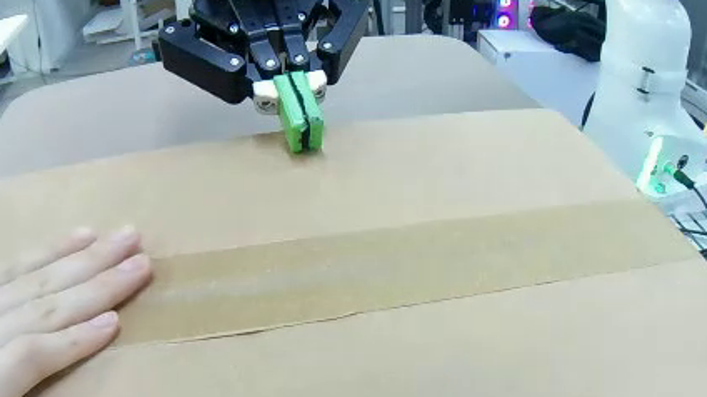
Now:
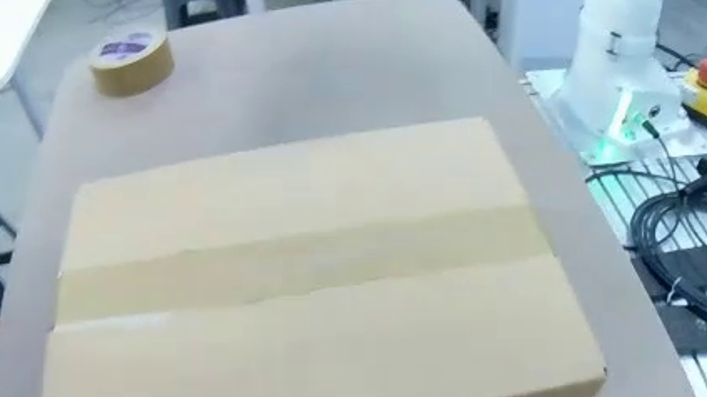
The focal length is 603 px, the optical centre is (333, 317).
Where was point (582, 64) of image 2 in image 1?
[607, 106]
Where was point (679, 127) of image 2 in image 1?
[706, 180]
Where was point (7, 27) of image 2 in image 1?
out of view
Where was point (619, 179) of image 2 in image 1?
hidden
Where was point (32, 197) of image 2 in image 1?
out of view
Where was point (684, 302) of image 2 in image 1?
out of view
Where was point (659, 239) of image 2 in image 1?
out of view
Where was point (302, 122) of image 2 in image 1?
hidden
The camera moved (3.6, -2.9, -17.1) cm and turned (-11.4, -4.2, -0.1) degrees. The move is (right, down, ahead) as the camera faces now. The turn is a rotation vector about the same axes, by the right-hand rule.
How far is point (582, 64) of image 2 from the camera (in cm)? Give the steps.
In image 1: (607, 106)
Lens distortion: too large to triangulate
Depth by eye ≈ 75.0 cm
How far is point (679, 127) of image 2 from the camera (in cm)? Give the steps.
In image 1: (706, 180)
Lens distortion: too large to triangulate
Depth by eye ≈ 79.7 cm
